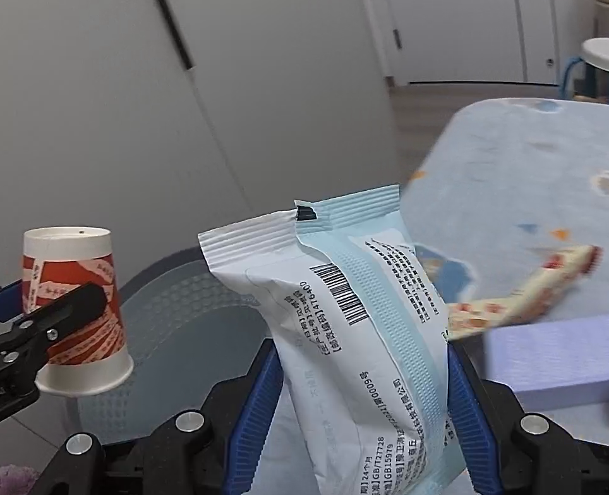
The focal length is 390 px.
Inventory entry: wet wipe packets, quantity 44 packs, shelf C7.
> Depth of the cup near x=95, y=346 from the viewer?
about 17.9 centimeters
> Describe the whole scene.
A gripper with black and blue fingers holds a white and light blue packet printed with text and a barcode, while another black gripper at the left holds a red-and-white paper cup. Behind them are a grey bin and a table with a light patterned cover, on which lie a lilac box and a cream and red wrapper. Pale cabinet doors and a wooden floor are in the background.
> how far away is the bin near x=186, y=326 from the camera in this shot
about 47.0 centimeters
> Farther one, the lilac box near x=596, y=355 or the point at x=373, y=303?
the lilac box near x=596, y=355
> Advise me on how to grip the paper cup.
Hold it gently around the sides so it doesn't crush.
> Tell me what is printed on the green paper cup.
The cup is red and white, not green.
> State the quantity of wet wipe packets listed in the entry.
44 packs
